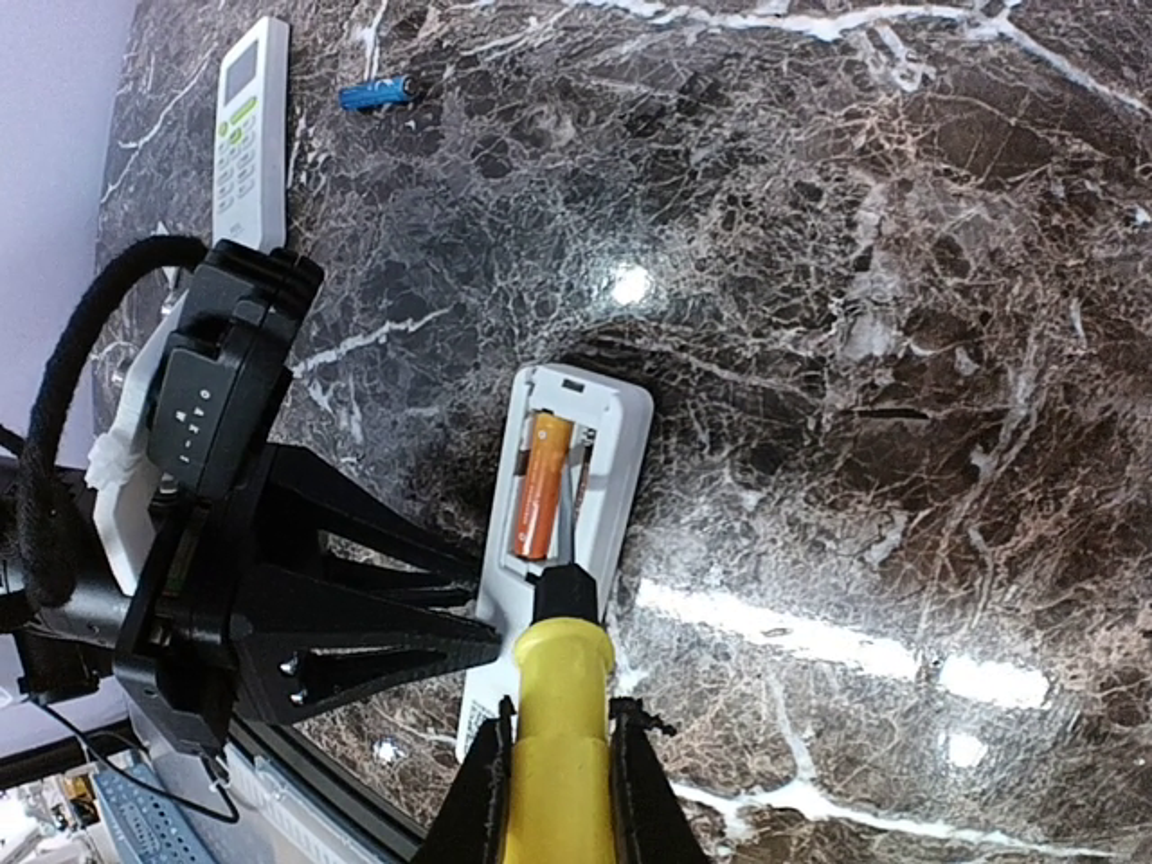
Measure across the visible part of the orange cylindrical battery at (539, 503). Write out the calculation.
True span ~ 4.2 cm
Endpoints: (530, 559), (554, 415)
Apparent span = sqrt((554 - 530)**2 + (559 - 415)**2) = 146 px
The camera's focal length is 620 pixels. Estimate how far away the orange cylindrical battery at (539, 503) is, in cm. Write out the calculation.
Depth = focal length * true span / apparent span = 620 * 4.2 / 146 = 17.8 cm
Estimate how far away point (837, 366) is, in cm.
14.0
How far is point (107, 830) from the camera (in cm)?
85.2
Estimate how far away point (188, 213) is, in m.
0.337
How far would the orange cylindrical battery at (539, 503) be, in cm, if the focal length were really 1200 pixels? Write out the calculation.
Depth = focal length * true span / apparent span = 1200 * 4.2 / 146 = 34.5 cm
